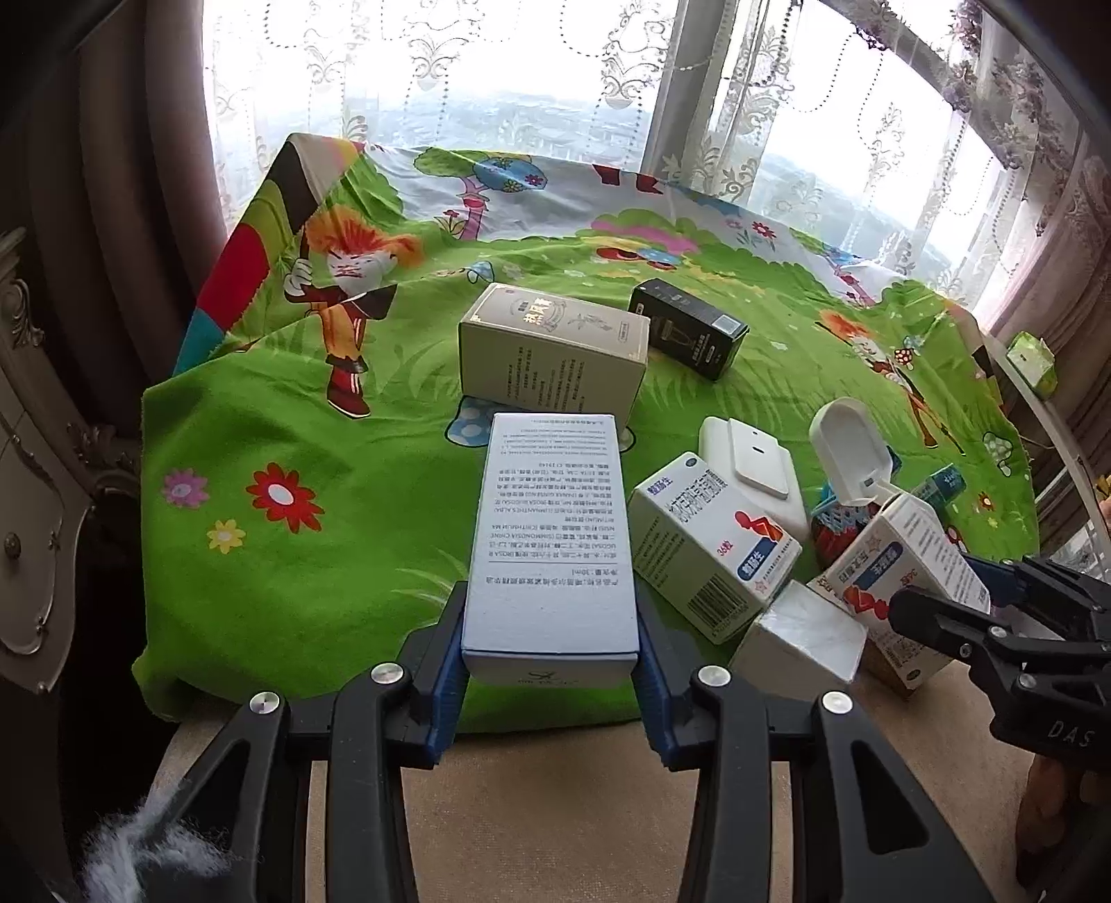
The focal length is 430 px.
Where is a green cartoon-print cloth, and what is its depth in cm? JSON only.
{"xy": [314, 449], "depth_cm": 17.6}
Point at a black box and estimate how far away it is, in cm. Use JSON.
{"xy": [696, 333], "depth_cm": 27.4}
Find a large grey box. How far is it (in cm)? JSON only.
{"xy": [549, 615], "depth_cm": 9.7}
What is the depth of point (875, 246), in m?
0.54
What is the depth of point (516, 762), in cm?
12.3
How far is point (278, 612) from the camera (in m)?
0.12
